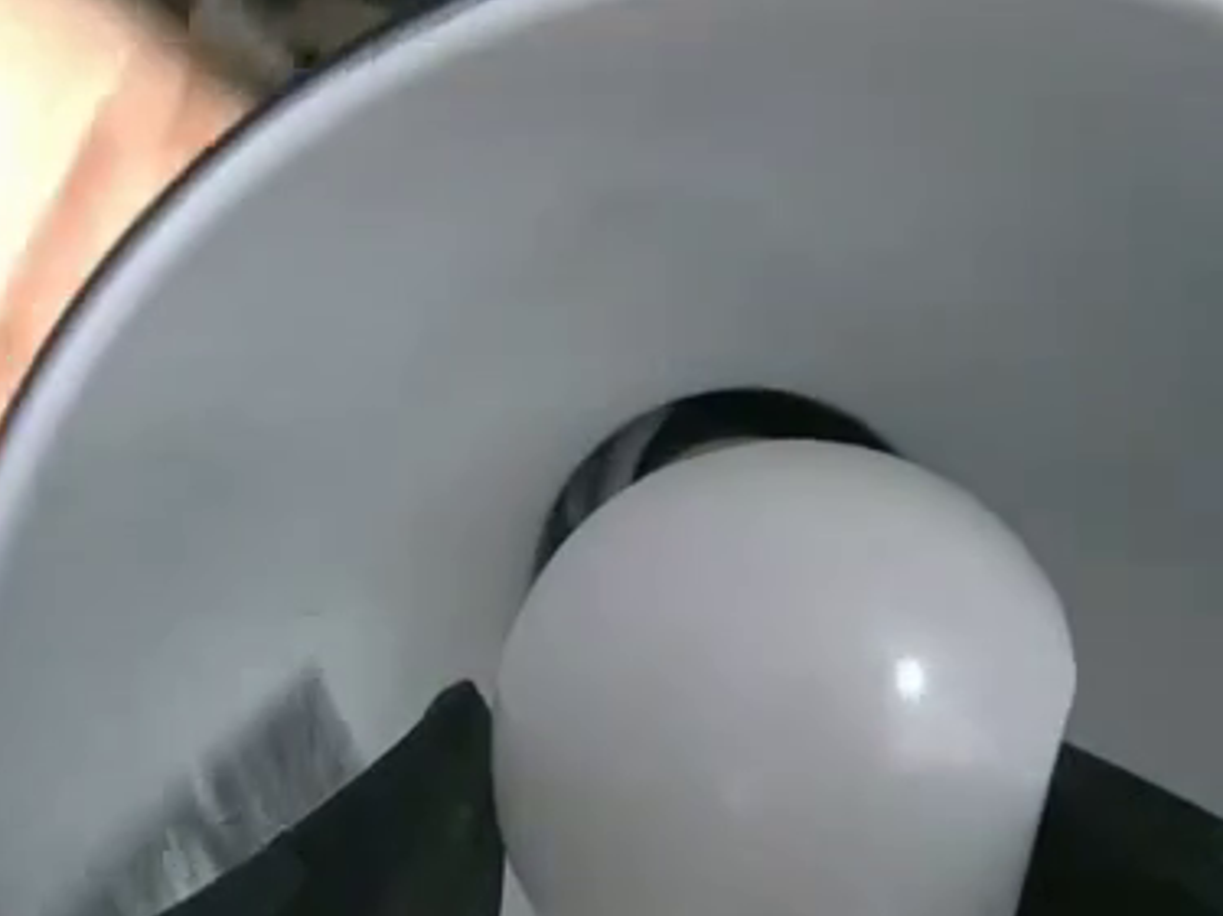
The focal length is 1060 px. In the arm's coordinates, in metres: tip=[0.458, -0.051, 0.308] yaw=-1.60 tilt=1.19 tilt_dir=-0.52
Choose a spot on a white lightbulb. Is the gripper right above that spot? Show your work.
White lightbulb: pixel (777, 741)
Going straight down, the gripper lands at: (755, 758)
Error right in the picture: about -0.020 m, ignoring height (the point only appears right of the landing spot because of the viewpoint)
Error up in the picture: about -0.011 m
Picture right, in the arm's axes = (cos(yaw), sin(yaw)) = (cos(-1.60), sin(-1.60)) = (-0.029, -1.000)
Picture up, in the arm's axes = (-sin(yaw), cos(yaw)) = (1.000, -0.029)
Move = error right * picture right + error up * picture up = -0.020 * (-0.029, -1.000) + (-0.011) * (1.000, -0.029) = (-0.010, 0.020) m
New position = tip + move = (0.458, -0.051) + (-0.010, 0.020) = (0.448, -0.031) m
Length of the move = sqrt((-0.010)^2 + 0.020^2) = 0.022 m
Lined up (within 0.02 m)? 0.022 >= 0.02, so no
